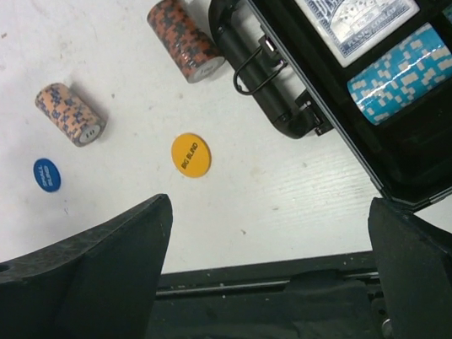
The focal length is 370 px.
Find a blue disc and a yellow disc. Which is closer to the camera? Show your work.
Blue disc: pixel (46, 174), depth ≈ 49.7 cm
Yellow disc: pixel (191, 150), depth ≈ 38.6 cm
Comparison: 38.6 < 49.7
Answer: yellow disc
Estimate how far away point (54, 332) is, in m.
0.07
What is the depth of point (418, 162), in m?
0.28
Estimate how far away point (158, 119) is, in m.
0.40
